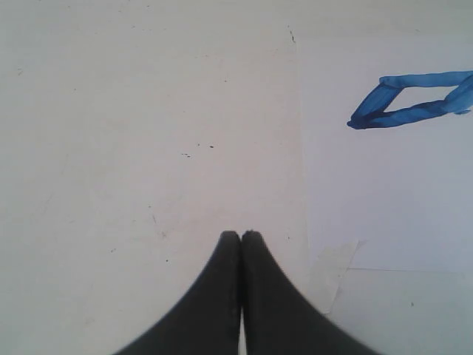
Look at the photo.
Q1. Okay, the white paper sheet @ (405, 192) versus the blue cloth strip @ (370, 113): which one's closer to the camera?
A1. The white paper sheet.

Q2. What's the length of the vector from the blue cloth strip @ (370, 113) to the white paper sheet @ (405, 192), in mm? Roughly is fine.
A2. I get 97 mm.

